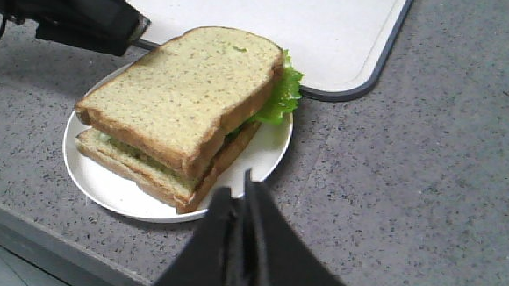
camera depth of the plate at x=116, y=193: 32 centimetres
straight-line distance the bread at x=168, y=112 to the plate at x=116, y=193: 8 centimetres
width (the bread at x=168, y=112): 11 centimetres
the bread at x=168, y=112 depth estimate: 30 centimetres
